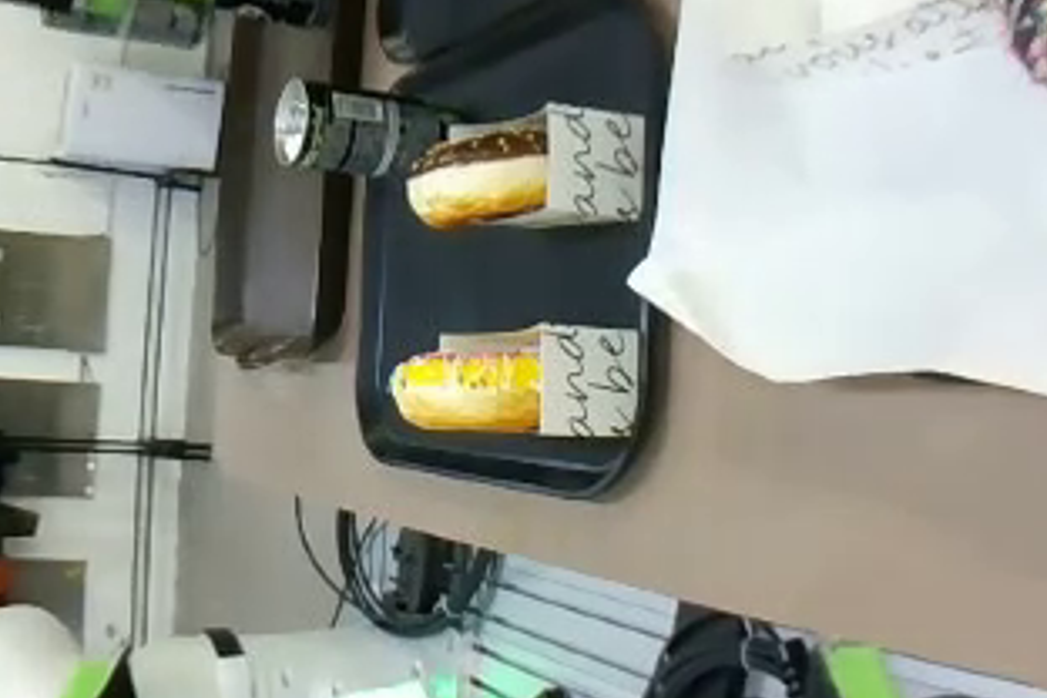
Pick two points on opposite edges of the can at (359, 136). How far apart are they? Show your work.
Actual span ≈ 4.7 cm
Edges: (353, 173), (368, 91)
Span in the image = √((368 − 353)² + (173 − 91)²) = 83 px
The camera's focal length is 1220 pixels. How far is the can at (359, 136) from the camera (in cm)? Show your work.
Depth = focal length × actual span ÷ span in the image = 1220 × 4.7 ÷ 83 = 69.1 cm
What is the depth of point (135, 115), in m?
3.687
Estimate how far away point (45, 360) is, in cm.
370.7
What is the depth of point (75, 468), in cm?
371.7
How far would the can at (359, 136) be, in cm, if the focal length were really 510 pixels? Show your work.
Depth = focal length × actual span ÷ span in the image = 510 × 4.7 ÷ 83 = 28.9 cm
